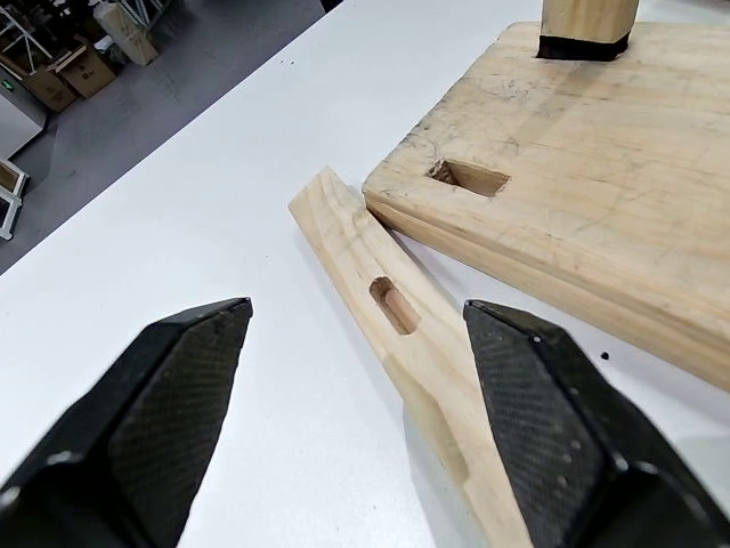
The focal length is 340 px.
The estimated depth of the surface at column 679, row 107 from the camera is 13.0cm.
The surface at column 580, row 138 lies at roughly 14.1cm from the camera.
Between the surface at column 713, row 202 and the surface at column 226, row 123, the one more in the foreground is the surface at column 713, row 202.
The direct distance between the surface at column 713, row 202 and the surface at column 400, row 59 works out to 24.9cm.
Comparing the surface at column 641, row 106 with the surface at column 697, row 324, the nearer to the camera is the surface at column 697, row 324.
Measured from the camera, the surface at column 400, row 59 is 28.1cm away.
Measured in 3D, the distance from the surface at column 697, row 324 to the surface at column 226, row 123 is 38.7cm.
